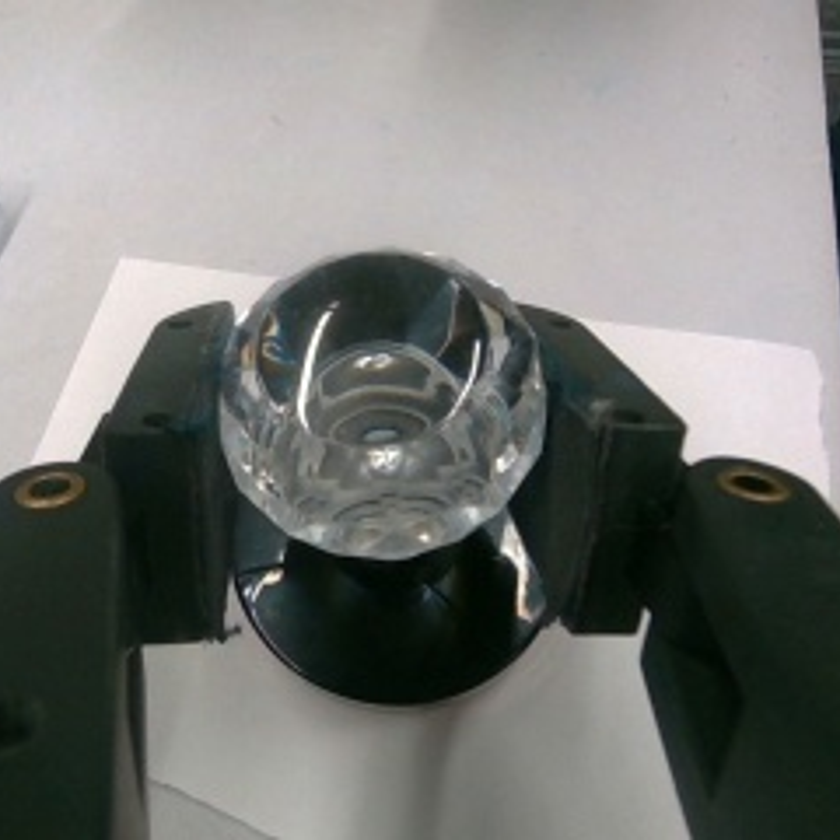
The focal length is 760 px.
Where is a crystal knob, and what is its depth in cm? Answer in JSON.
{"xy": [383, 397], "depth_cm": 8.7}
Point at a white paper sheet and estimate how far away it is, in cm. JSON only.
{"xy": [530, 761], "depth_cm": 11.8}
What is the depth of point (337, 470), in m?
0.082
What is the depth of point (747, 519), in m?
0.072
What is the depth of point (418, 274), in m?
0.094
